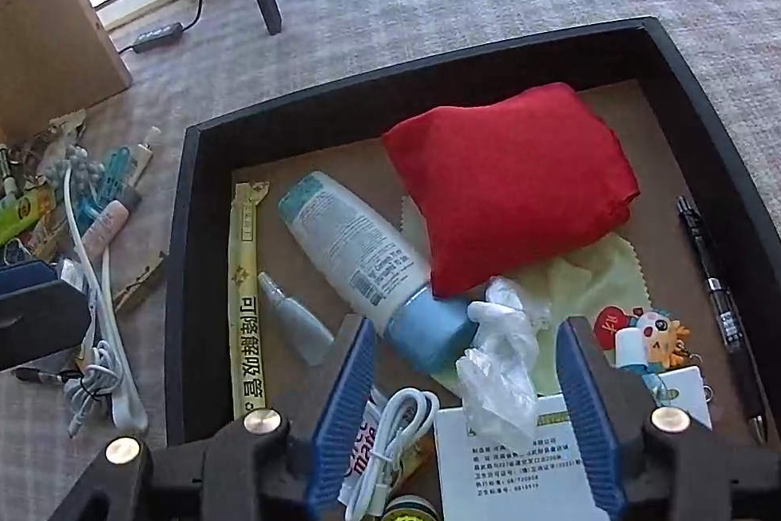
> If the frame stays fixed, which way must the picture move to put the black tray at (624, 50) in the centre, right or left?
[a] left
[b] right
a
> Gust hitting the black tray at (624, 50) on its outward-facing side: would it move right or left in the photo?
[a] right
[b] left
b
> If this picture were projected onto a translucent screen, which side would the red pouch be on for someone watching from behind it: right or left?
[a] right
[b] left
b
